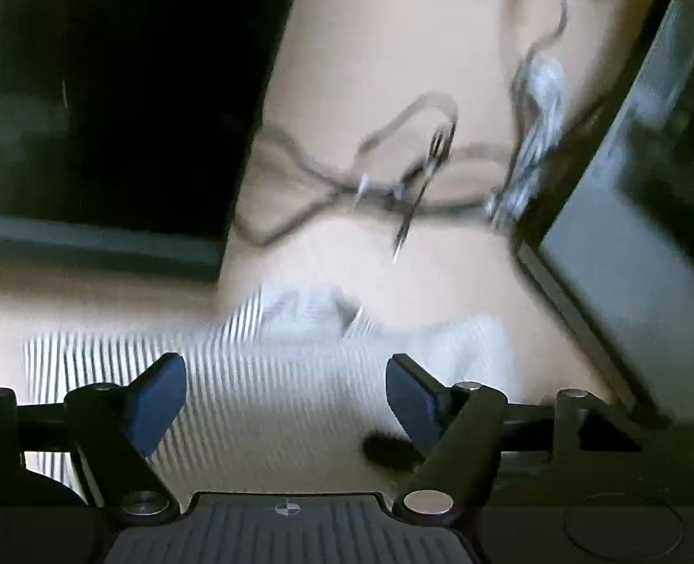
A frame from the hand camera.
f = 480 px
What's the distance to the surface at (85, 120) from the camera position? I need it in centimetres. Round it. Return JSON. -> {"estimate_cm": 13}
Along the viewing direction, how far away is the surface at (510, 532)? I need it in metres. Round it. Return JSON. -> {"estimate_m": 0.06}
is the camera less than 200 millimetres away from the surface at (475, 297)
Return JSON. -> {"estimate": false}
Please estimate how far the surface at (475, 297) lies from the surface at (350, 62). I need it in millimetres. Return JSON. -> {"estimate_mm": 219}
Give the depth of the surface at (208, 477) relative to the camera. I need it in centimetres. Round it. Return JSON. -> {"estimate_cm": 21}
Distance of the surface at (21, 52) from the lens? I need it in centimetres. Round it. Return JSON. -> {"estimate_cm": 10}
